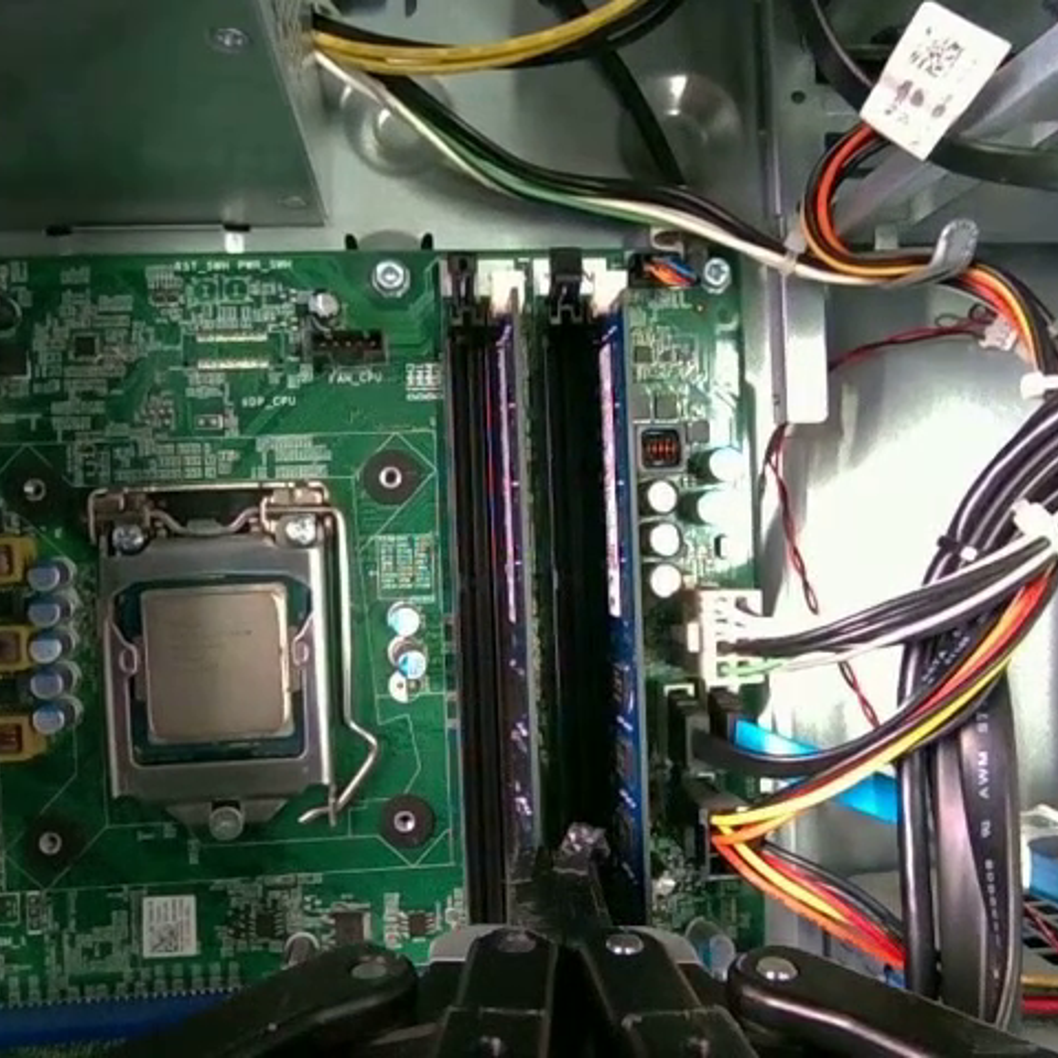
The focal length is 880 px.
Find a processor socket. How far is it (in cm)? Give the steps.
Location: (219, 664)
Opposite edges: (213, 587), (218, 744)
Span in pixels = sqrt((218 - 213)^2 + (744 - 587)^2) = 157 px
True span: about 3.3 cm
Depth = focal length * true span / span in pixels = 880 * 3.3 / 157 = 18.5 cm
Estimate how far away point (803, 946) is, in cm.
19.7
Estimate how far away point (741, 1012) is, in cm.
9.6
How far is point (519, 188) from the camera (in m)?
0.186
